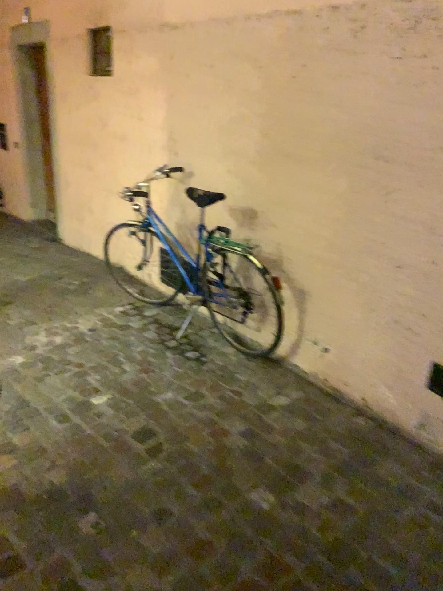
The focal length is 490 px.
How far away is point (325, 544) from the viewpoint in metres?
1.56

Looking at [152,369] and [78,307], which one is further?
[78,307]

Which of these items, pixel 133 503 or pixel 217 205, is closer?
pixel 133 503

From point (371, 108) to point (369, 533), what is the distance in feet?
5.32

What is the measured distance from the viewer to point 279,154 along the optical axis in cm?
258

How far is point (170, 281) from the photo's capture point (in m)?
3.89

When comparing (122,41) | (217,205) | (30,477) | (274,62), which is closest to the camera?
(30,477)

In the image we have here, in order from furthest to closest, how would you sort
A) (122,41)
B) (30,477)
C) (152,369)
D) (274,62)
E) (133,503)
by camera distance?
(122,41)
(152,369)
(274,62)
(30,477)
(133,503)

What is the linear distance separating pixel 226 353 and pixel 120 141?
86.9 inches

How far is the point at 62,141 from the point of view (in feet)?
15.5

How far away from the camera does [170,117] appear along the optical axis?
3.41 m

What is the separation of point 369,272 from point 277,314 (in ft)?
2.41

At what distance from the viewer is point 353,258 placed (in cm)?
227

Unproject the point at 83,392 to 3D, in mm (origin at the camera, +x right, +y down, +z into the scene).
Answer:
(-685, 515, 2447)

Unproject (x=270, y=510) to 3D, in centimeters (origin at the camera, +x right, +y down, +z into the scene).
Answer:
(17, 76, 170)

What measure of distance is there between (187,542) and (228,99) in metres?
2.32

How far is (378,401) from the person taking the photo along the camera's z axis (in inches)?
88.0

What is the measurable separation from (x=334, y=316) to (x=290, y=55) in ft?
4.20

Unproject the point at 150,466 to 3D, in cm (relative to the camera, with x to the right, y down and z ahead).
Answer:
(-27, 69, 191)

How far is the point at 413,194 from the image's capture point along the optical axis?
1.95m

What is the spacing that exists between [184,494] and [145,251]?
2.36 meters

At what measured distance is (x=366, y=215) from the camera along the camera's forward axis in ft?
7.09

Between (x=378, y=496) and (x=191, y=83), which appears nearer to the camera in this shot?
(x=378, y=496)
